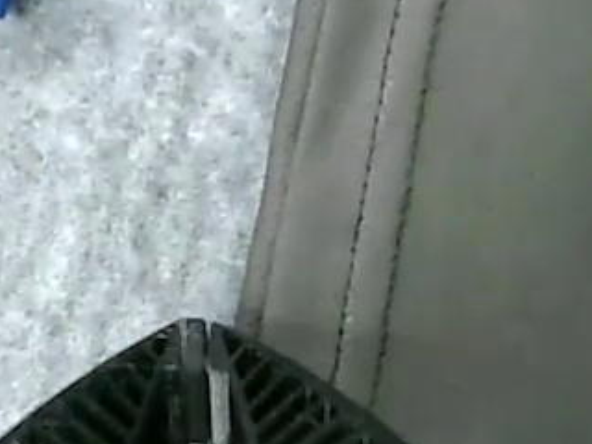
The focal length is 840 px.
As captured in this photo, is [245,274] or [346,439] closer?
[346,439]

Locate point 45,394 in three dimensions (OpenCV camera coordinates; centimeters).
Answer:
(-3.9, 2.7, 13.0)

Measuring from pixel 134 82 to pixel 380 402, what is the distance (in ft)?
0.20

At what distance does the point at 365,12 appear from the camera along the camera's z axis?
0.404 ft

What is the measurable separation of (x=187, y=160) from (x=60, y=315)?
3.1 centimetres

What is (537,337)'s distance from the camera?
0.13 metres

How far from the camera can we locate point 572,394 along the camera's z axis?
12.7 centimetres

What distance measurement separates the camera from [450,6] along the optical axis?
12.3cm

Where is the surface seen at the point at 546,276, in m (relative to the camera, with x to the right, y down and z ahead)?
(0.037, 0.008, 0.126)

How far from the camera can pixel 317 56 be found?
4.90 inches

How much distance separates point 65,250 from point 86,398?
0.105 feet

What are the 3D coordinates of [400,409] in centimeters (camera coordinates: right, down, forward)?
(1.5, 2.8, 12.6)

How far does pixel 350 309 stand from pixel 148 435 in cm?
3.6

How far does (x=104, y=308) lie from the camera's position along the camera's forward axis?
0.13 m

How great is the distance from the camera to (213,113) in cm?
12.9

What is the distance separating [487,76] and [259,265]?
44mm

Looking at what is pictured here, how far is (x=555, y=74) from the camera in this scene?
0.410 feet

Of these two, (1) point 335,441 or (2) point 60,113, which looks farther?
(2) point 60,113

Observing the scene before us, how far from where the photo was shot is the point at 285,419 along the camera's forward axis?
0.337ft

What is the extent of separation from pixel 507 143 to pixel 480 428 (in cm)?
4.2
